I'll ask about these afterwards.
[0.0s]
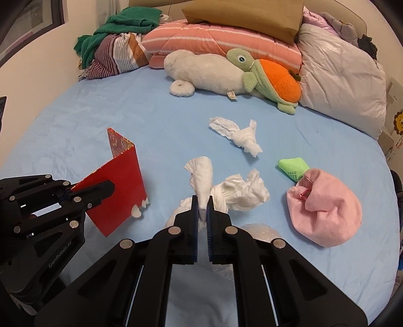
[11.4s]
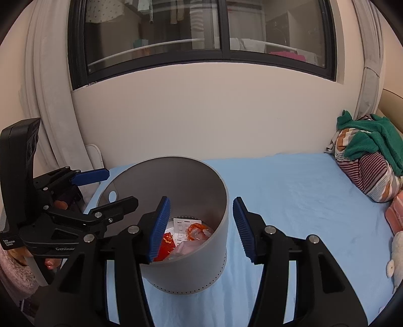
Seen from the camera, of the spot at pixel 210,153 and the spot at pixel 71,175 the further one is the spot at pixel 210,153.
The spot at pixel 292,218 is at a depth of 467 millimeters.
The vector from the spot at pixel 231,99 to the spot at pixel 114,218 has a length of 691 millimeters.
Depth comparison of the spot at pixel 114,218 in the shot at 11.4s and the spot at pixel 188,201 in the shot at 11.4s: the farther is the spot at pixel 188,201 in the shot at 11.4s.
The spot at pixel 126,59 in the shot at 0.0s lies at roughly 535 millimeters from the camera.
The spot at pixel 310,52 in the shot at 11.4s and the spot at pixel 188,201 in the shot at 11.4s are 1084 millimeters apart.
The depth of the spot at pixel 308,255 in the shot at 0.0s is 162 millimeters.
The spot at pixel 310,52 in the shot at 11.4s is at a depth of 597 millimeters.
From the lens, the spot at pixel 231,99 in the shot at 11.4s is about 676 millimeters away.
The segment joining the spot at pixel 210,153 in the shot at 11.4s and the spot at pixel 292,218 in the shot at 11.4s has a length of 520 millimeters.
